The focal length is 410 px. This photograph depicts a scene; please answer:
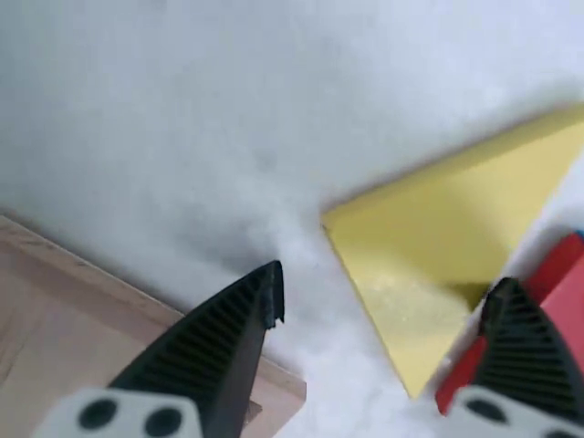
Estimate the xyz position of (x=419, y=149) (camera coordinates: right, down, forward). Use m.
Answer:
(0.040, -0.019, 0.125)

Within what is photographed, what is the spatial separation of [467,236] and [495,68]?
0.162ft

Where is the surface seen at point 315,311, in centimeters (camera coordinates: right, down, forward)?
(1.0, 3.6, 15.0)

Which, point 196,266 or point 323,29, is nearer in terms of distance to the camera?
point 323,29

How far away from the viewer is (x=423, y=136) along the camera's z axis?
123 mm

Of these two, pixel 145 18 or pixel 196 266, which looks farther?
pixel 196 266

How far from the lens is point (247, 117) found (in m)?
0.122

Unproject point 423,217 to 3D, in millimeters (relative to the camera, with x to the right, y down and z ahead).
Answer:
(42, 1, 126)

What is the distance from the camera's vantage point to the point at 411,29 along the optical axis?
112 mm

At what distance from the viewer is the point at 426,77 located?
117mm

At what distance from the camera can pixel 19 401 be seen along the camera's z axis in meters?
0.162

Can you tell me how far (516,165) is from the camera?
0.118 m

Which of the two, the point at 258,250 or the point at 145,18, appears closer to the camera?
the point at 145,18

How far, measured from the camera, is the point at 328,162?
127 mm

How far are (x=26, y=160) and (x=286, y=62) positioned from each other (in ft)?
0.278

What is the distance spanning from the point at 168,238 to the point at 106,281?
0.93 inches

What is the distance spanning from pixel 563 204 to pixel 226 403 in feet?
0.381

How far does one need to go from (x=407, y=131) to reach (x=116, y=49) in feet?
0.281

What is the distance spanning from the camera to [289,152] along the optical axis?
0.414 ft

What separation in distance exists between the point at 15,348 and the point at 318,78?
0.141m

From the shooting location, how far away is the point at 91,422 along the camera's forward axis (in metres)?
0.073
